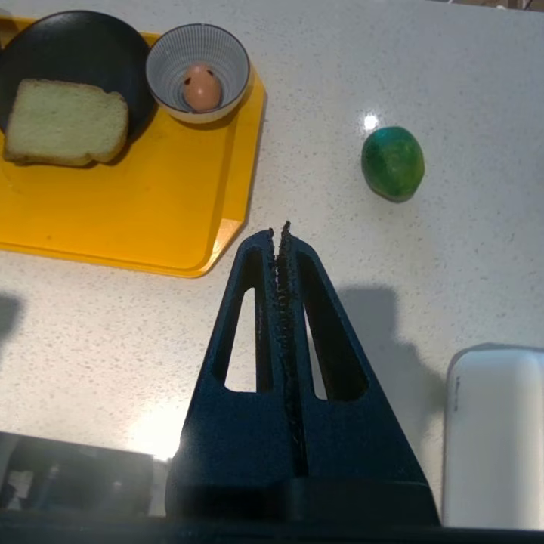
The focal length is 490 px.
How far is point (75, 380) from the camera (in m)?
0.522
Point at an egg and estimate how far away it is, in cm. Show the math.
Pixel: (203, 88)
Endpoints: (202, 63), (202, 111)
Apparent size = 111 - 63 = 48 px
True size ≈ 5.3 cm
Depth = focal length * true size / apparent size = 490 * 5.3 / 48 = 54.1 cm
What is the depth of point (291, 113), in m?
0.595
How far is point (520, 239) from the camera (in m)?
0.554
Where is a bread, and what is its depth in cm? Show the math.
Pixel: (69, 118)
Endpoints: (8, 119), (127, 130)
Apparent size = sqrt((127 - 8)^2 + (130 - 119)^2) = 120 px
True size ≈ 13.9 cm
Depth = focal length * true size / apparent size = 490 * 13.9 / 120 = 56.8 cm
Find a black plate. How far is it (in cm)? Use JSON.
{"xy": [78, 47], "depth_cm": 59.8}
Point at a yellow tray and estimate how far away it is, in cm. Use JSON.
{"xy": [146, 212], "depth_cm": 56.4}
